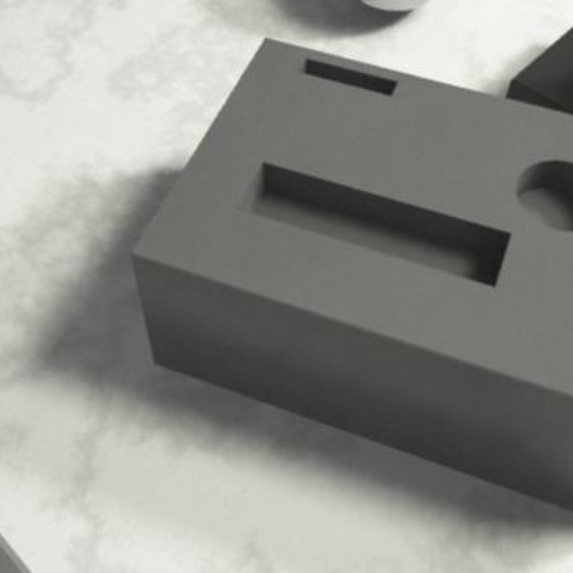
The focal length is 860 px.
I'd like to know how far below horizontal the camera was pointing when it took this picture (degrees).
54

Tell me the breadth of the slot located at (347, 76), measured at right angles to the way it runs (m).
0.007

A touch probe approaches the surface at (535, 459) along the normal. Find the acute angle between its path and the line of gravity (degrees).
90

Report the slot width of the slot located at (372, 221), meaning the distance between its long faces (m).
0.020

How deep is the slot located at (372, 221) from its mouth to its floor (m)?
0.013

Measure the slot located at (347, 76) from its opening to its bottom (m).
0.006

